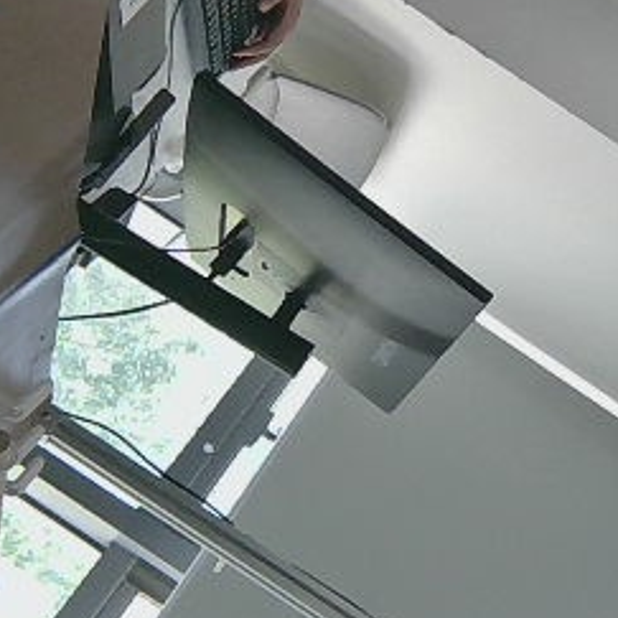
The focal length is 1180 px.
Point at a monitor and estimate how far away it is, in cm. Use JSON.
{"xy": [286, 237], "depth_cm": 113.9}
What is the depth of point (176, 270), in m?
1.214
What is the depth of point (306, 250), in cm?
113.0
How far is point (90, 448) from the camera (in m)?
1.341
